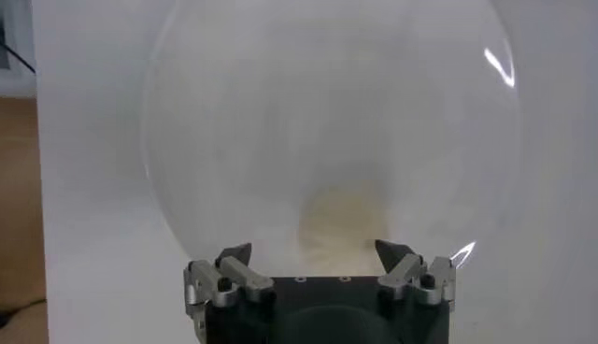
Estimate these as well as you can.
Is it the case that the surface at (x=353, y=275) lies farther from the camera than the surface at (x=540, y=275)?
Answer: no
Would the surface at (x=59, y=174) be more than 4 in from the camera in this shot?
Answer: yes
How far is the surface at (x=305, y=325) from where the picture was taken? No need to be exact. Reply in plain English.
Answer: Approximately 5 in.
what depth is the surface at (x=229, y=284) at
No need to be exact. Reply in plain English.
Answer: Approximately 6 in.
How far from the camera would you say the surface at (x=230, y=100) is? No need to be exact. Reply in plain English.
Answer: 9 in.
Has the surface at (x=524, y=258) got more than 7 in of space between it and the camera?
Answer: yes
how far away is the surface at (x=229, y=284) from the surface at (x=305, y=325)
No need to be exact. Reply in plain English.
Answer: About 2 in apart.
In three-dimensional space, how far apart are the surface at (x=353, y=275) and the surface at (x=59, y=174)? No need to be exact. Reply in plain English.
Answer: Somewhere around 10 in.
